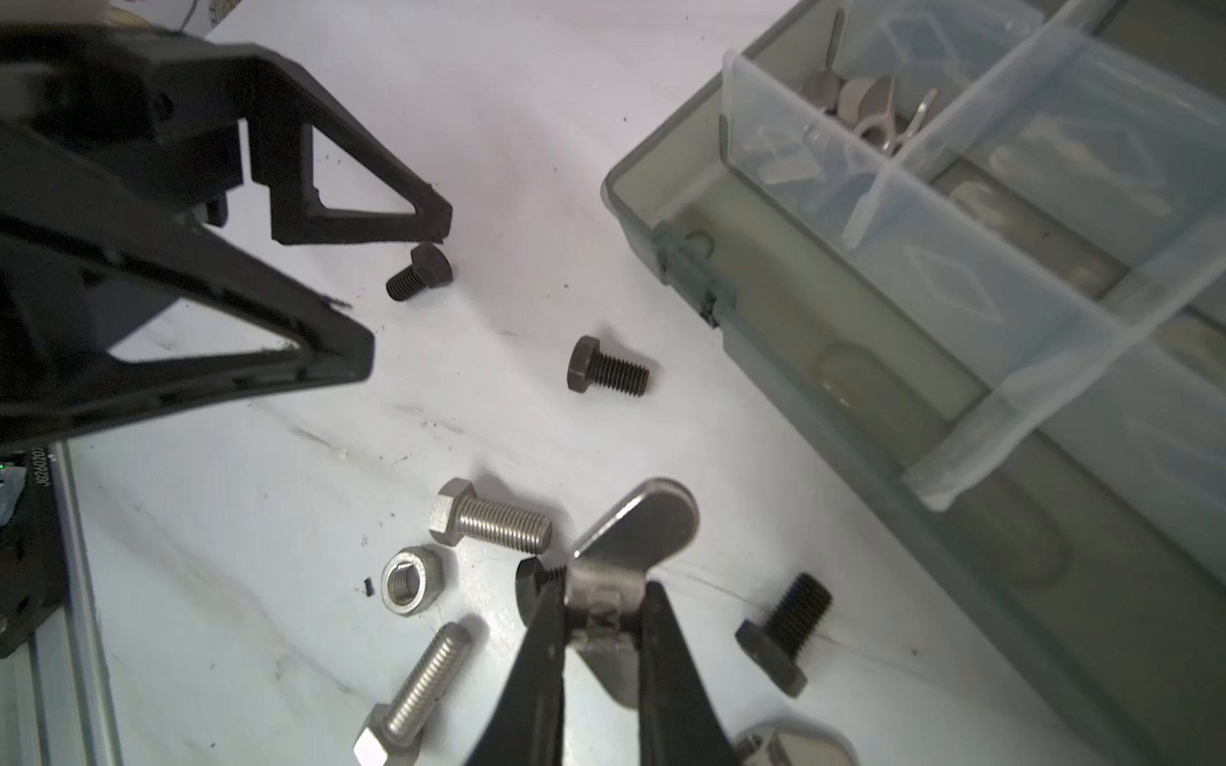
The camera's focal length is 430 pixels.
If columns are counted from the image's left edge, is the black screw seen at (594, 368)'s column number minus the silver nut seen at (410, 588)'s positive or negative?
positive
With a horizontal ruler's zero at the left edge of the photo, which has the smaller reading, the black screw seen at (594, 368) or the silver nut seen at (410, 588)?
the silver nut
